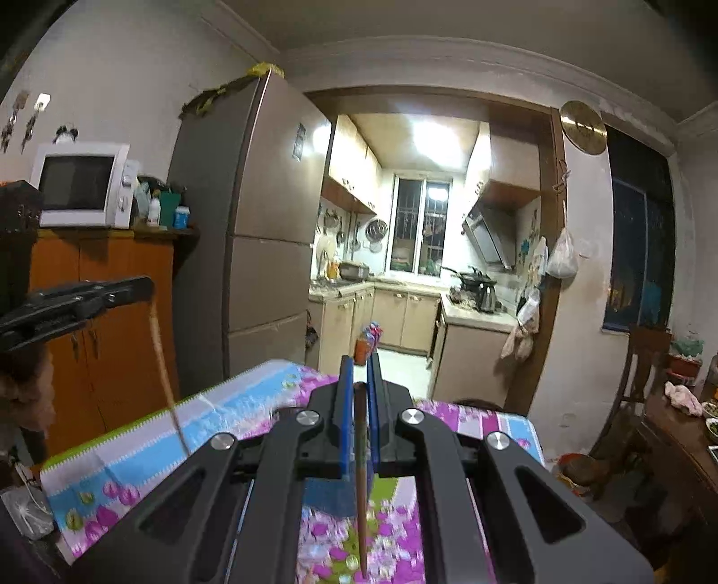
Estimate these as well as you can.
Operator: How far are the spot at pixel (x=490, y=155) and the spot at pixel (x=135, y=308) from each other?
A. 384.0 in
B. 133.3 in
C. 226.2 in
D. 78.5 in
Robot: D.
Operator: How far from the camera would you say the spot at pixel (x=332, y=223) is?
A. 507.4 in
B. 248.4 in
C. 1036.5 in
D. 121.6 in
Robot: D.
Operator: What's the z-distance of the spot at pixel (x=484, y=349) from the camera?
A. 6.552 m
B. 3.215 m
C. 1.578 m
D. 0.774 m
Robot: C.
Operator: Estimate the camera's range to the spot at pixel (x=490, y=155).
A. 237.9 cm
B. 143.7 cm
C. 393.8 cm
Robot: B.
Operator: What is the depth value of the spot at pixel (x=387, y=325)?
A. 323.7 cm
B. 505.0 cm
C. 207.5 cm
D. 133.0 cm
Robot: A.
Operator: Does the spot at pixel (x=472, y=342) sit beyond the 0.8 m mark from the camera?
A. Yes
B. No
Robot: A.
